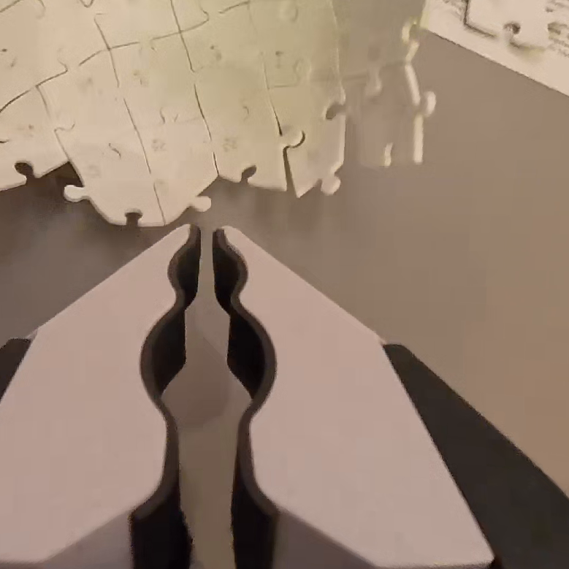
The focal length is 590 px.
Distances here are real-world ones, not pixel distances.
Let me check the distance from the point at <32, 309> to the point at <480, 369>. around 143 mm
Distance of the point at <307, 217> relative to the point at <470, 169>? around 55 mm
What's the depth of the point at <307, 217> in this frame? around 195 mm
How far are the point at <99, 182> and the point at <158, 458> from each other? around 124 mm
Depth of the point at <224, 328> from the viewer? around 186 mm
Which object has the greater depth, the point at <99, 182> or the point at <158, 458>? the point at <99, 182>
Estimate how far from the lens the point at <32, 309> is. around 183 mm
